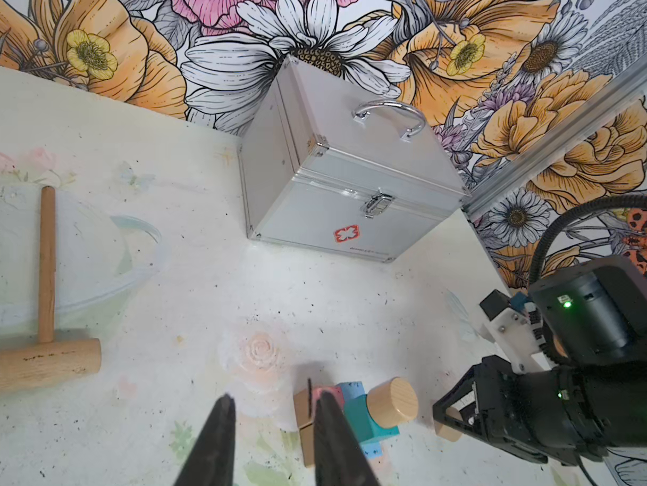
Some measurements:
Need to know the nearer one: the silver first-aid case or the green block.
The green block
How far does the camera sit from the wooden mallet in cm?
26.0 cm
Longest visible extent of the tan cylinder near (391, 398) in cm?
3.9 cm
